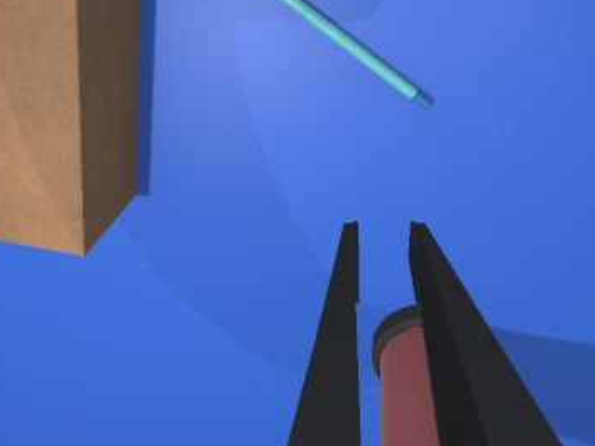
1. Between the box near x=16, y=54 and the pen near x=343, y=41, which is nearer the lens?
the box
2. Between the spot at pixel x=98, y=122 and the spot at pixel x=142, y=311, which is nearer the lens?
the spot at pixel x=98, y=122
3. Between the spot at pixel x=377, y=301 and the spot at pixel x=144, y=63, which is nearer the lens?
the spot at pixel x=144, y=63
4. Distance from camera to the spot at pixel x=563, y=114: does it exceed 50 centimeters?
no
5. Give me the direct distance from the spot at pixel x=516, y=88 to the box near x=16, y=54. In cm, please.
29.1 centimeters
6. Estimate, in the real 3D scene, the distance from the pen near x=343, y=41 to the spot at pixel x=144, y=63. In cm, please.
13.4 centimeters
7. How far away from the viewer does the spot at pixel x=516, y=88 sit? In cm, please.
33.9 centimeters
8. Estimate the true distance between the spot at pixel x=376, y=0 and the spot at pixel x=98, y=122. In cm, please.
18.1 centimeters
